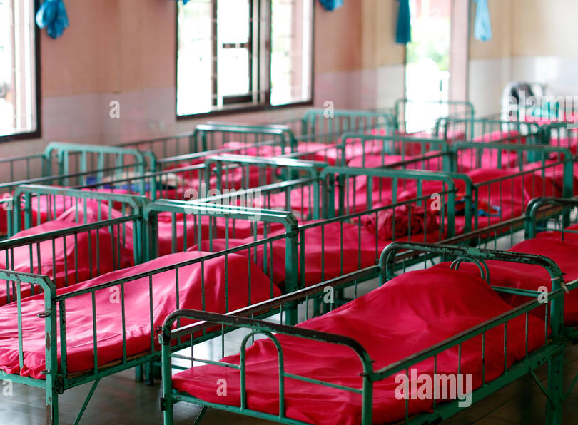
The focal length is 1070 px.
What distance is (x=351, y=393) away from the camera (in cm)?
341

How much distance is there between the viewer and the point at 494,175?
23.4 ft

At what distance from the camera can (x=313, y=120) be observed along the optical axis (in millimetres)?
10385

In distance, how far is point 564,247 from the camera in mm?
5429

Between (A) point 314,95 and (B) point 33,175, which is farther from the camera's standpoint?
(A) point 314,95

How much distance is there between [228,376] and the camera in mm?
3592

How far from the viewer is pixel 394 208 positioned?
5735 millimetres

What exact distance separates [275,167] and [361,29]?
401 cm

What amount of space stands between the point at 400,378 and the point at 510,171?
3945 millimetres

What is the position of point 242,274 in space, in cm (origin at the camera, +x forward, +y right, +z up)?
(466, -20, -27)

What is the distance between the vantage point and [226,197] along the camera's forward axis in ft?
19.6

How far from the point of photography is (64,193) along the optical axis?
5323 millimetres

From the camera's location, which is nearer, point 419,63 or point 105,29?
point 105,29

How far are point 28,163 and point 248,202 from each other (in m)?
2.02

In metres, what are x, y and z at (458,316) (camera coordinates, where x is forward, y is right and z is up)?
(4.11, 0.64, -0.40)

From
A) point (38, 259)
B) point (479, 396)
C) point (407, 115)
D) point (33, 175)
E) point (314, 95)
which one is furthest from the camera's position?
point (407, 115)

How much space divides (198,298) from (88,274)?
853 mm

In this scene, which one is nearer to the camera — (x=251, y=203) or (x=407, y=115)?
(x=251, y=203)

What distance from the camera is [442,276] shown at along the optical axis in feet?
14.1

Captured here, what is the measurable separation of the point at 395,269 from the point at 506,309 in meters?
1.40

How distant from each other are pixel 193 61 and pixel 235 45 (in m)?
0.63

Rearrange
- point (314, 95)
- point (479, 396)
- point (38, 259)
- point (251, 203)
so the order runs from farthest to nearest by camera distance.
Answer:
point (314, 95)
point (251, 203)
point (38, 259)
point (479, 396)

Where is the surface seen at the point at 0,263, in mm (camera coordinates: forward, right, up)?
(5072, -1389, -245)
